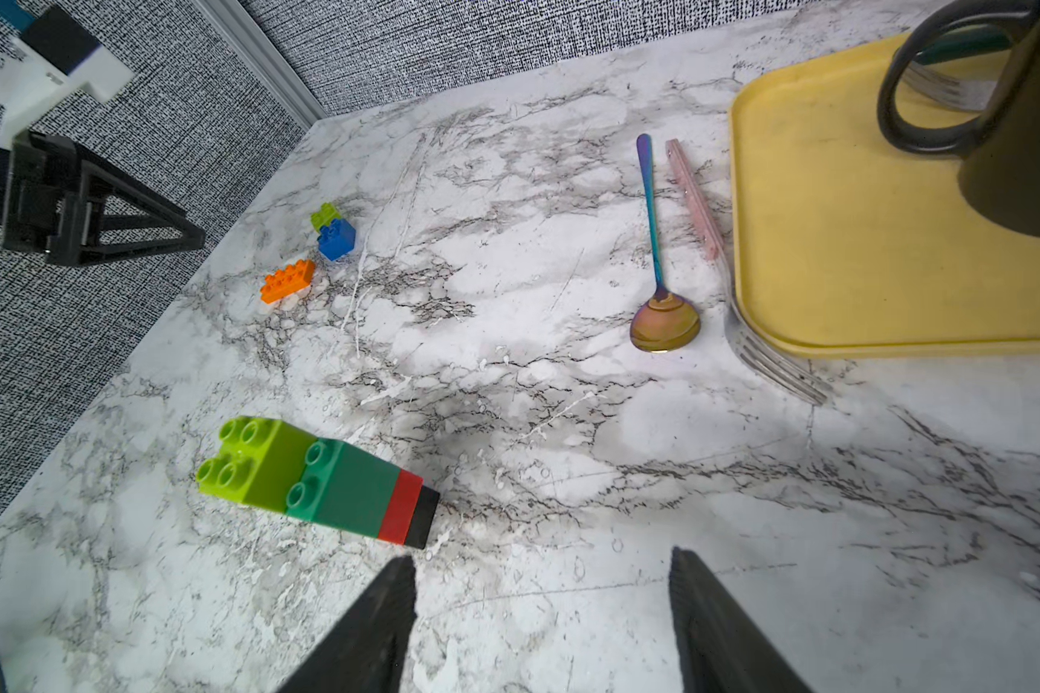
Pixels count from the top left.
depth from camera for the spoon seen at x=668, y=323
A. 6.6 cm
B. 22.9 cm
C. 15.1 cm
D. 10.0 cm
B
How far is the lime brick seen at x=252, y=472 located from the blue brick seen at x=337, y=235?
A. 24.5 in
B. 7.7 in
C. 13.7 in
C
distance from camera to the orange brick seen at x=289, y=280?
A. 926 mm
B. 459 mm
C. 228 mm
B
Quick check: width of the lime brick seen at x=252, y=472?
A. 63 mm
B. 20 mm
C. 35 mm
C
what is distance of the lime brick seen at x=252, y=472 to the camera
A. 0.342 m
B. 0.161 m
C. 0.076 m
B
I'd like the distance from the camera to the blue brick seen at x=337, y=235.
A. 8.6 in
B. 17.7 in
B
